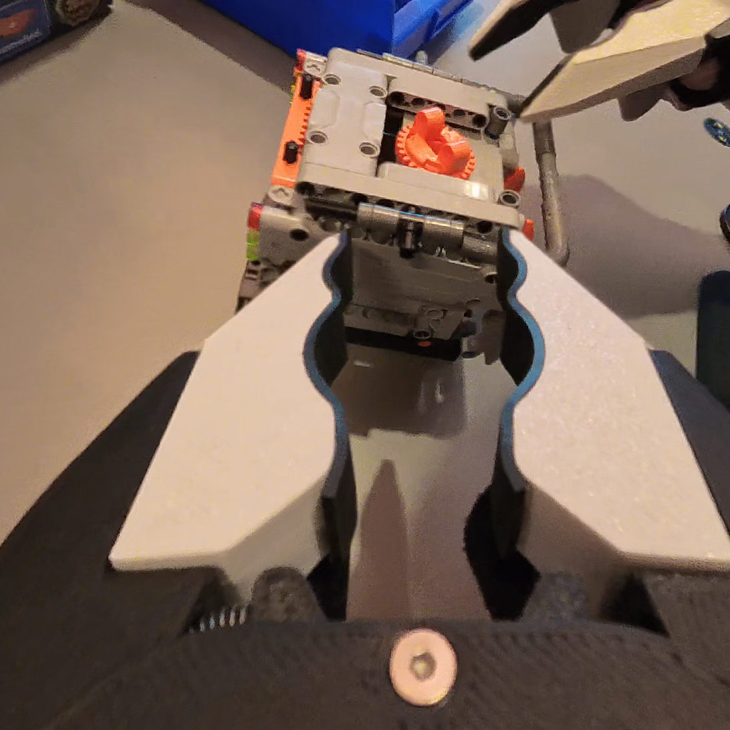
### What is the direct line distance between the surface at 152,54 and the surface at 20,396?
about 21 cm

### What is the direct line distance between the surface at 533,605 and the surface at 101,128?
about 30 cm

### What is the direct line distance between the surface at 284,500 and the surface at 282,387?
about 2 cm

